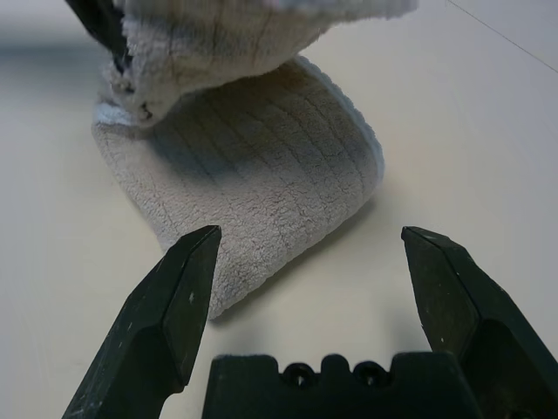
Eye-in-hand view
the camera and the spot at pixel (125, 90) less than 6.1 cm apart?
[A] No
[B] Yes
[A] No
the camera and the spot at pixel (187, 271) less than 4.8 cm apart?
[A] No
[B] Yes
[A] No
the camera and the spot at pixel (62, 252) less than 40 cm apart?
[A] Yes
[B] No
[A] Yes
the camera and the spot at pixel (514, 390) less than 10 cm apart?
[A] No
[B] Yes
[B] Yes
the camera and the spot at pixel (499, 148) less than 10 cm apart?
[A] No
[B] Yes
[A] No
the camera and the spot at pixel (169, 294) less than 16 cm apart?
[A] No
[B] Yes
[B] Yes
